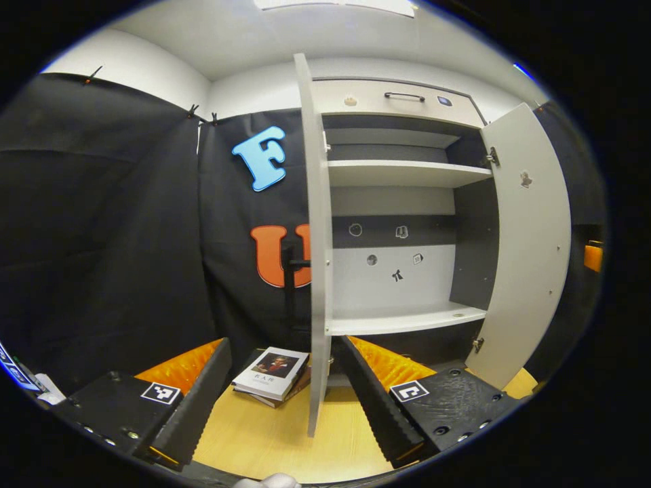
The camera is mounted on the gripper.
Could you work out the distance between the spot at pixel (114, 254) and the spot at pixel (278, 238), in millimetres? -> 642 mm
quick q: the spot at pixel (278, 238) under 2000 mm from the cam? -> yes
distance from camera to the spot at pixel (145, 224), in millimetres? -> 568 mm
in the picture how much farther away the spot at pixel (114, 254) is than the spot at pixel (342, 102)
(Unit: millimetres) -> 71 mm
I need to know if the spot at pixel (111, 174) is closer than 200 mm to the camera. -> no
